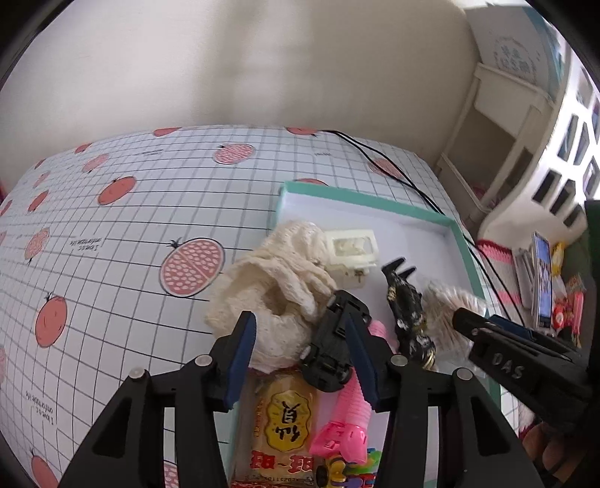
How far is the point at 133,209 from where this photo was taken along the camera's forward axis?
0.242 metres

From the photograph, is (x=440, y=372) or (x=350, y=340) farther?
(x=440, y=372)

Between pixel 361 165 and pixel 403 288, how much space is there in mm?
251

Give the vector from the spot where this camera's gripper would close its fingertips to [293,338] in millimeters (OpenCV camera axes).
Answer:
(-3, 17, 12)

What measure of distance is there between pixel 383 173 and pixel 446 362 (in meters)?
0.304

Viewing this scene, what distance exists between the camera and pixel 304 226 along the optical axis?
7.14 inches

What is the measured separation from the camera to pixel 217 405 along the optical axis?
0.060 meters

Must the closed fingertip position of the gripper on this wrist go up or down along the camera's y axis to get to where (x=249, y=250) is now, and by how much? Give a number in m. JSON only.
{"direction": "up", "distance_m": 0.043}

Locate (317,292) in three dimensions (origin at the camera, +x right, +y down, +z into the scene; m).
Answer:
(0.013, 0.024, 0.159)

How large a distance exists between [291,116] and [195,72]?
0.815 ft

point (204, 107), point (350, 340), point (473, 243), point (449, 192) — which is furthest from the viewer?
point (449, 192)

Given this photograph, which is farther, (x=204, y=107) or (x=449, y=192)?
(x=449, y=192)

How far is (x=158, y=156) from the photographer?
1.047 ft

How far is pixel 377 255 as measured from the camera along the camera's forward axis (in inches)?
8.11

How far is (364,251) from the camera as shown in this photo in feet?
0.673

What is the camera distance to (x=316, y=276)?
157 millimetres

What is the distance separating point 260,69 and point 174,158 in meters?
0.262

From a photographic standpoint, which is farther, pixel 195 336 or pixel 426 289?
pixel 426 289

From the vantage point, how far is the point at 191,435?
42 millimetres

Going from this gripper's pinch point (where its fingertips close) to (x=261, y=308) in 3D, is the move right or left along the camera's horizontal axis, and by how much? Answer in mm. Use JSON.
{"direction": "left", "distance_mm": 24}

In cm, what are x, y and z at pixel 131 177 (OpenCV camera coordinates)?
(-26.9, -13.0, 28.2)

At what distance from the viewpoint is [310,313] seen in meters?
0.153

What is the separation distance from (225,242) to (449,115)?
56.9cm

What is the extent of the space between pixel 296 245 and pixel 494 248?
34.4 centimetres

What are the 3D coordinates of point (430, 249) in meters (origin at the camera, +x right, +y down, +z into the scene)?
(0.164, -0.011, 0.255)

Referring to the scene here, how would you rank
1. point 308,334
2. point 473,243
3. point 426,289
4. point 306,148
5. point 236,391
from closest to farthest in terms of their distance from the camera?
point 236,391, point 308,334, point 426,289, point 473,243, point 306,148

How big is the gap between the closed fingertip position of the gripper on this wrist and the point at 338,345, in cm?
3.6
